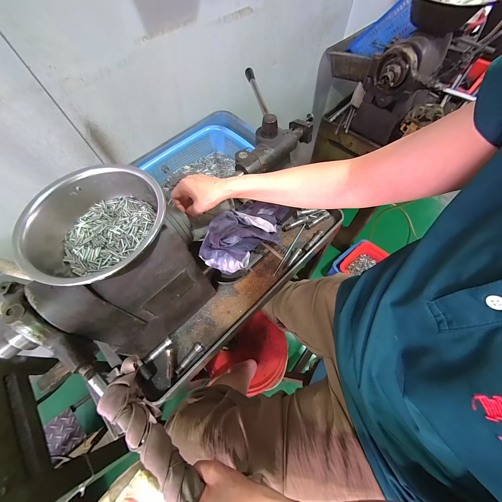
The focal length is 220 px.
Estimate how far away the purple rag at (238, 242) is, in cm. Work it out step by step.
Edges: (206, 265), (282, 205)
Actual size parallel to the image plane ≈ 17.7 cm
Apparent size = √((282 − 206)² + (265 − 205)²) = 97 px
Depth = focal length × actual size ÷ apparent size = 220 × 17.7 ÷ 97 = 40.1 cm
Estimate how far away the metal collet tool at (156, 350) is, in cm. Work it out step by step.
Edges: (144, 363), (171, 339)
Actual size parallel to the image plane ≈ 8.3 cm
Apparent size = √((171 − 144)² + (363 − 339)²) = 36 px
Depth = focal length × actual size ÷ apparent size = 220 × 8.3 ÷ 36 = 50.7 cm
